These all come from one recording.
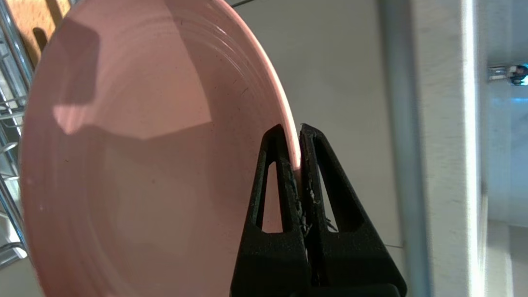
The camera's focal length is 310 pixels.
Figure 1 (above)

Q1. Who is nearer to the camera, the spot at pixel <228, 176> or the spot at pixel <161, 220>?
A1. the spot at pixel <228, 176>

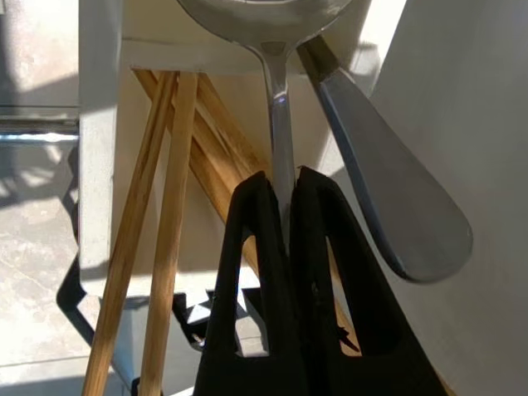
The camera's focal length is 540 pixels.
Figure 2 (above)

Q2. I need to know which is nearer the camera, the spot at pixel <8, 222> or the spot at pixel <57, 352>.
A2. The spot at pixel <8, 222> is closest.

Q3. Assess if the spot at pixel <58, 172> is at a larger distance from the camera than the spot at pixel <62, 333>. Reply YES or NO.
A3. NO

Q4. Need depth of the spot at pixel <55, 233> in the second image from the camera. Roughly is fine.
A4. I'd say 0.91 meters.

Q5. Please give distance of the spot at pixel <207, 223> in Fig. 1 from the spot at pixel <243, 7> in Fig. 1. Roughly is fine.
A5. Somewhere around 0.29 meters.

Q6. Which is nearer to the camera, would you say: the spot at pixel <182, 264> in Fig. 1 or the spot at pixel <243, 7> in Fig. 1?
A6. The spot at pixel <182, 264> in Fig. 1 is closest.

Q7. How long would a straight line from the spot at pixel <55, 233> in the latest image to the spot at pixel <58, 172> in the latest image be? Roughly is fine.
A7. They're about 0.13 meters apart.

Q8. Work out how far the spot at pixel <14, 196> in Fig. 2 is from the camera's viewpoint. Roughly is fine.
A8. The depth is 0.84 meters.

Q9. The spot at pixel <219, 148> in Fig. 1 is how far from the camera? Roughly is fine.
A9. The camera is 0.16 meters from the spot at pixel <219, 148> in Fig. 1.

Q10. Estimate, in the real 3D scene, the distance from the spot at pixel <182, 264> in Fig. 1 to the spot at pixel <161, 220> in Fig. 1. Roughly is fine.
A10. About 0.03 meters, straight-line.

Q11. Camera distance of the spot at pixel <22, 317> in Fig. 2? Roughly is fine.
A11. Around 1.01 meters.

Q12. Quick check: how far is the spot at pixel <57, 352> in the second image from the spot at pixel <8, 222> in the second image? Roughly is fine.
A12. Around 0.37 meters, point to point.

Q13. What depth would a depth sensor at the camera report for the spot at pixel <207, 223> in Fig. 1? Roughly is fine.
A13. It's 0.17 meters away.

